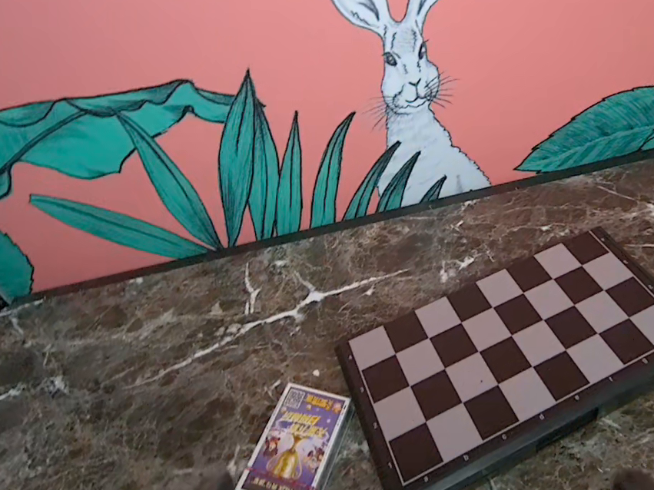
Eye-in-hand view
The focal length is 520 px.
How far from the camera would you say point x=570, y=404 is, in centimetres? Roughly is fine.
approximately 37cm
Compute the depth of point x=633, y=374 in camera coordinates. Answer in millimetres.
approximately 374mm
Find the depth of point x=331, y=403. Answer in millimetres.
approximately 442mm
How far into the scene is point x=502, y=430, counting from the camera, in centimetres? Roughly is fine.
approximately 38cm
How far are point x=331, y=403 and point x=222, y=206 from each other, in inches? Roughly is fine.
approximately 11in
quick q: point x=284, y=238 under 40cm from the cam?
no
